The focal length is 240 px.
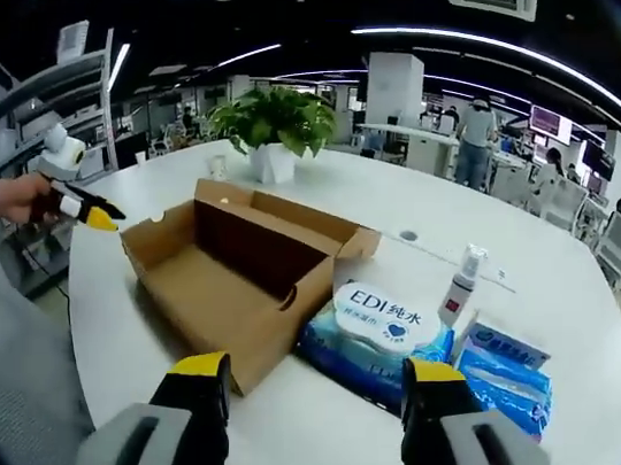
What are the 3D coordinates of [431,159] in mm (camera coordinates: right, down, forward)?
(1521, -948, 2699)

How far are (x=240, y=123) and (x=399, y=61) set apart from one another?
5164 mm

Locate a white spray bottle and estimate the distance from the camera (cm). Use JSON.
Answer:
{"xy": [464, 284], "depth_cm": 21.6}

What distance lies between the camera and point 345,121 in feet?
12.02

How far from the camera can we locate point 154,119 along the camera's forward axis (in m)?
4.90

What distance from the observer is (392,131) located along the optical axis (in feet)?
9.82

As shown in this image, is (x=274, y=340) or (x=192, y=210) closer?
(x=274, y=340)

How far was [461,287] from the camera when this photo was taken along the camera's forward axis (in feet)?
0.72

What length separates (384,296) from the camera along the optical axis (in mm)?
232

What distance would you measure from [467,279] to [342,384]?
0.17 metres

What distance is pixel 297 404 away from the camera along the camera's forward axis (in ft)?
0.62

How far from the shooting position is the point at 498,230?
1.693 feet

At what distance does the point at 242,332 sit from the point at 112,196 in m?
0.94

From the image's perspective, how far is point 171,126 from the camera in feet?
13.69

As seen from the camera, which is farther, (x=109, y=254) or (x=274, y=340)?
(x=109, y=254)

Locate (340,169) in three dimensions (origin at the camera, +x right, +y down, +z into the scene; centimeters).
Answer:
(11.6, -24.3, 90.5)

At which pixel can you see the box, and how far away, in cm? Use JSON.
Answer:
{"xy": [230, 287], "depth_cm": 32.8}

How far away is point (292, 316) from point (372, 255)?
0.739ft

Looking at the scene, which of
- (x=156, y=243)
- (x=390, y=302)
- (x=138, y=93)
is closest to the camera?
(x=390, y=302)
